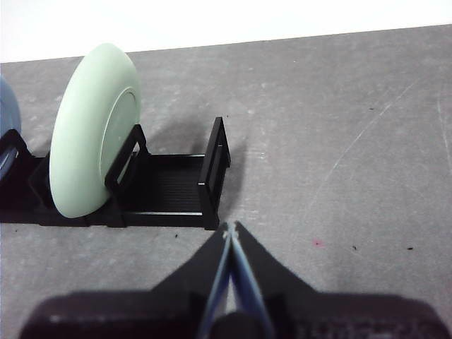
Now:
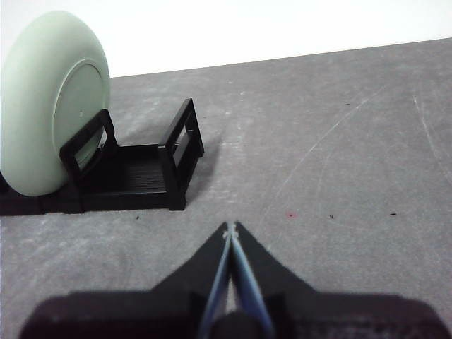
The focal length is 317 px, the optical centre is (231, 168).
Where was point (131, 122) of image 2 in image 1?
[154, 117]
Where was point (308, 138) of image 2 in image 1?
[332, 150]
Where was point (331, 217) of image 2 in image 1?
[354, 248]
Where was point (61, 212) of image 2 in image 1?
[105, 226]
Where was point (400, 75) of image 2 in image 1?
[425, 72]
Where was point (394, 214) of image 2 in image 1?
[411, 248]
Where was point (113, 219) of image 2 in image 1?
[154, 236]
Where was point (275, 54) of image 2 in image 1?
[295, 32]
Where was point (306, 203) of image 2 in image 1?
[331, 230]
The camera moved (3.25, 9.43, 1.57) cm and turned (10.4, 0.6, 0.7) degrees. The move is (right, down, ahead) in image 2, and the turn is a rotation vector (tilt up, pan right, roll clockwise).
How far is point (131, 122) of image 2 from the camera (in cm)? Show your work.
Match in image 1: (154, 117)
Lens distortion: small
With the camera's turn undone = (154, 117) rotated by (-10.4, -0.6, -0.7) degrees = (151, 176)
Disparity in y = 176 − 122 = 54 px
Pixels from centre = 176 − 168 = 8 px
Depth = (focal length × move down − pixels from centre × move ahead) / disparity = (317 × 9.43 − 8 × 1.57) / 54 = (2989.31 − 12.56) / 54 = 2976.75 / 54 = 55.1 cm
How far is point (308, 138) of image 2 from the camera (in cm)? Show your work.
Match in image 1: (332, 150)
Lens distortion: small
With the camera's turn undone = (332, 150) rotated by (-10.4, -0.6, -0.7) degrees = (329, 207)
Disparity in y = 207 − 138 = 69 px
Pixels from centre = 207 − 168 = 39 px
Depth = (focal length × move down − pixels from centre × move ahead) / disparity = (317 × 9.43 − 39 × 1.57) / 69 = (2989.31 − 61.23) / 69 = 2928.08 / 69 = 42.4 cm
